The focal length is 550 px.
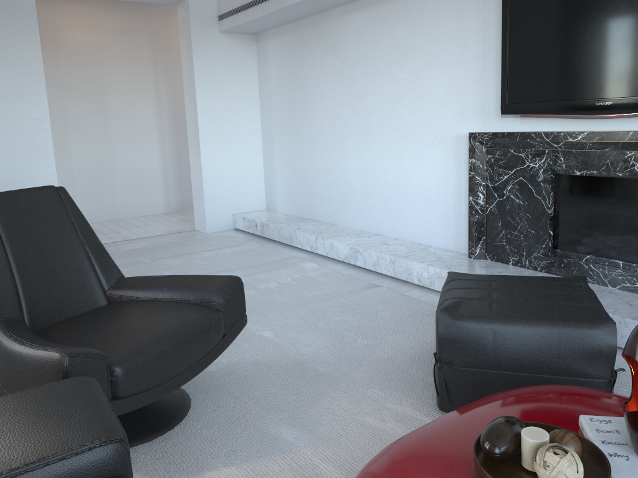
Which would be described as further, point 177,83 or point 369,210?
point 177,83

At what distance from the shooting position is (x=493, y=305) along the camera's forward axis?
1904mm

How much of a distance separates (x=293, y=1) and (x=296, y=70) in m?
0.84

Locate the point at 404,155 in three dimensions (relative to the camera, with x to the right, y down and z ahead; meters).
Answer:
(0.60, -0.43, 3.87)

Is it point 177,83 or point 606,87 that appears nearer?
point 606,87

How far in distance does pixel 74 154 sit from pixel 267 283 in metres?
3.65

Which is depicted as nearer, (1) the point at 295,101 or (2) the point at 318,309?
(2) the point at 318,309

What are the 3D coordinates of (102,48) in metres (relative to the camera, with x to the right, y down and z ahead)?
(-2.40, -1.87, 6.12)

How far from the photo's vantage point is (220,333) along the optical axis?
1.99 metres

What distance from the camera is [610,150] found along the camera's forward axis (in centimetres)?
262

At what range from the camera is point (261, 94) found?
5452 mm

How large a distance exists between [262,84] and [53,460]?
469cm

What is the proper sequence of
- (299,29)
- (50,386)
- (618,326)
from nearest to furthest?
1. (50,386)
2. (618,326)
3. (299,29)

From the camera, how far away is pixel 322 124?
4.65 metres

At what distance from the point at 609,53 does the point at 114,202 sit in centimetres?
539

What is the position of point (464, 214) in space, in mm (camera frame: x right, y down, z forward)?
(918, -16, 3483)

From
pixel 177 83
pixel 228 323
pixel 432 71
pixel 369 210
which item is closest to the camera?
pixel 228 323

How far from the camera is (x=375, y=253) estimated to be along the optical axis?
3.66 m

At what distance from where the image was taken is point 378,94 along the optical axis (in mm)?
4012

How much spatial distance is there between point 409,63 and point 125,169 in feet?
13.0

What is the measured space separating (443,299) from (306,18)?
3.33 meters

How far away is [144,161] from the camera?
257 inches

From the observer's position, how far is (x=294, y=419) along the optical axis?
191cm
